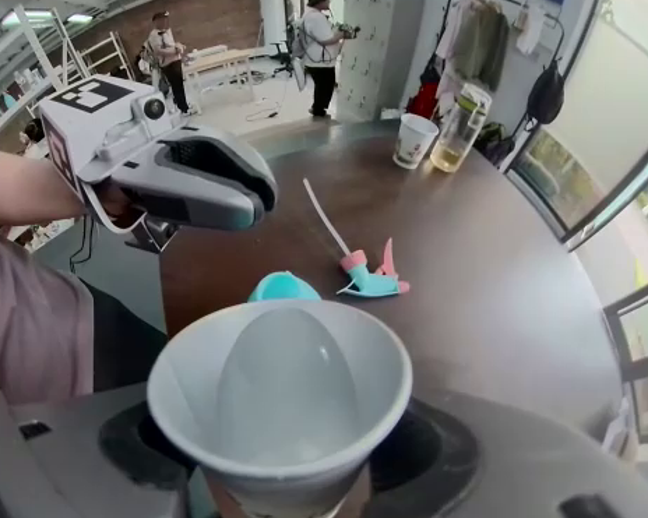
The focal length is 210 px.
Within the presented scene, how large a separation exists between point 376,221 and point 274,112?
2.73m

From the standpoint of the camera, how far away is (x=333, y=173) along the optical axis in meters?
0.38

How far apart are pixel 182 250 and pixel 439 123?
245.5cm

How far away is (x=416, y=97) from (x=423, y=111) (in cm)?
17.4

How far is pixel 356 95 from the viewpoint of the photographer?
99.72 inches

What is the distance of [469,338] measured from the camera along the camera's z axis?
9.80 inches

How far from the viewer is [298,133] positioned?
204.5 cm

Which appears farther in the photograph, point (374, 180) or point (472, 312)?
point (374, 180)

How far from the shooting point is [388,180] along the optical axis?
38.4cm

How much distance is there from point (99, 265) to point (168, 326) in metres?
1.54

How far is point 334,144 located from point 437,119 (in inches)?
82.42

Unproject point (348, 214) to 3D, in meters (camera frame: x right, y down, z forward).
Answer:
(0.039, -0.070, 0.330)

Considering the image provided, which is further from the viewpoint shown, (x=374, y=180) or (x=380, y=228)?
(x=374, y=180)

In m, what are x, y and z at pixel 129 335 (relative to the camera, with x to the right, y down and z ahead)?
(-0.341, 0.136, 0.260)

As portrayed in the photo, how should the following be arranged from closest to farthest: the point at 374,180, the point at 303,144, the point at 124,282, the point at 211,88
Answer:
the point at 374,180
the point at 124,282
the point at 303,144
the point at 211,88

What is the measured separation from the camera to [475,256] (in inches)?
12.65

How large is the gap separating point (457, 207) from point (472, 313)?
0.673 ft

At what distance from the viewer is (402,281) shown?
0.28 metres

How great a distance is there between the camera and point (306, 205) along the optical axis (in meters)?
0.33

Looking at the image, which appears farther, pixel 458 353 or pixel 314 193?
pixel 314 193

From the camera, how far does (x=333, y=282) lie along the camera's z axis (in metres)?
0.27

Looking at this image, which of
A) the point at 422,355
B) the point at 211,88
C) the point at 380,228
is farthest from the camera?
the point at 211,88

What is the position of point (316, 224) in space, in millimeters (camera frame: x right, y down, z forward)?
(-11, -52, 312)
